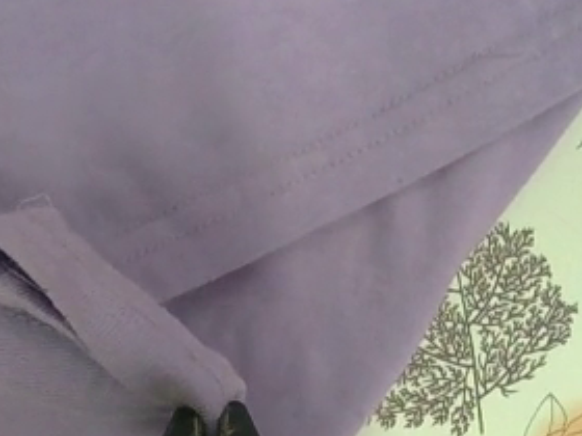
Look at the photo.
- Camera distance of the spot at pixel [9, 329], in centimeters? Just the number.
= 15.2
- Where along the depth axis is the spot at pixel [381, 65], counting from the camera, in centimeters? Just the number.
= 20.9
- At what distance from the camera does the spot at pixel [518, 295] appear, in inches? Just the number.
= 8.5
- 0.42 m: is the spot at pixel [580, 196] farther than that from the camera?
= no
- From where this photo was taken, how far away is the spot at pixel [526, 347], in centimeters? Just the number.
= 21.6
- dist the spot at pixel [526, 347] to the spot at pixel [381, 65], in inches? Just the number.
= 3.2
